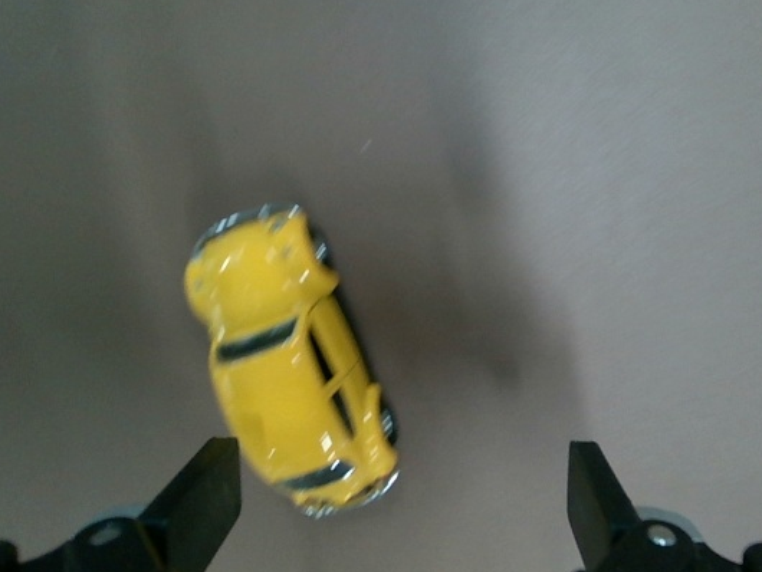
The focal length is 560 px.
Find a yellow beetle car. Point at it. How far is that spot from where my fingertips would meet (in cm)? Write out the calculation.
Where the fingertips would meet: at (406, 452), depth ≈ 16.4 cm
Yellow beetle car: at (311, 418), depth ≈ 17.9 cm
Ahead = object depth − fingertip depth = 17.9 − 16.4 = 1.5 cm
Right of the fingertips ≈ -3.2 cm
Down from the fingertips ≈ -0.5 cm
Distance = √(ahead² + right² + down²) = √(1.5² + (-3.2)² + (-0.5)²) = 3.6 cm
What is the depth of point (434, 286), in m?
0.205
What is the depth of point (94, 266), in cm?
21.3
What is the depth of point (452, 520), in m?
0.216
